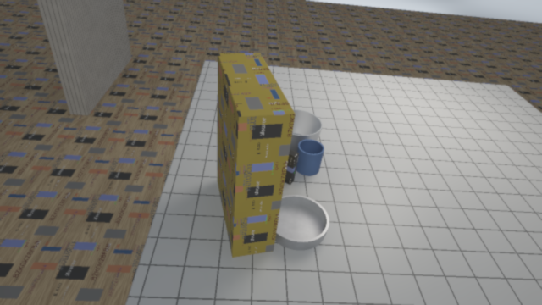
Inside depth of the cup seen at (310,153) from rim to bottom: 5.2 centimetres
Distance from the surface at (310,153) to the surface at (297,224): 14.7 centimetres
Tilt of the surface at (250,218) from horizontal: 90°
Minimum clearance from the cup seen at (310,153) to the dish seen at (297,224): 8.4 centimetres
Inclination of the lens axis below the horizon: 37°
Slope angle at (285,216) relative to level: 0°
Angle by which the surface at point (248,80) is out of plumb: 90°
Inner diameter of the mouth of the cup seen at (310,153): 4.7 centimetres
